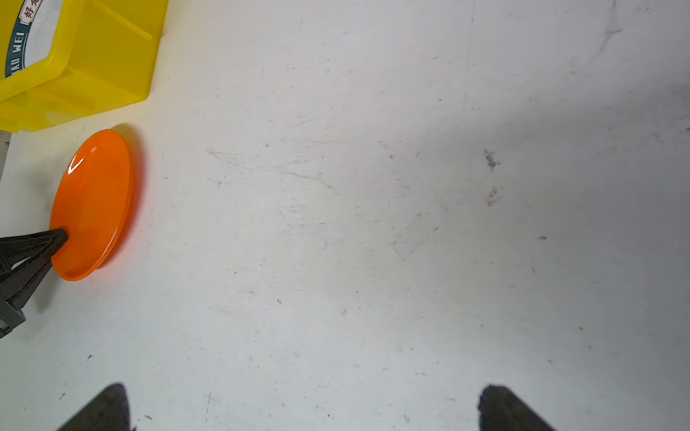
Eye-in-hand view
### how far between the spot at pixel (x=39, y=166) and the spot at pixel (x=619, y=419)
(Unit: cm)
Just about 65.5 centimeters.

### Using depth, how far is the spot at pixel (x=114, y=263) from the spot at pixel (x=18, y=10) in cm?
I'd say 47.3 centimeters.

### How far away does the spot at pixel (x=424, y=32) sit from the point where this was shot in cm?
Depth: 23.3 centimeters.

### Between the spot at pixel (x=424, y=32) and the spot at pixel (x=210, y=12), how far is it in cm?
Estimated: 22.9 centimeters.

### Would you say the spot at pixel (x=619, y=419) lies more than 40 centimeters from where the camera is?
no

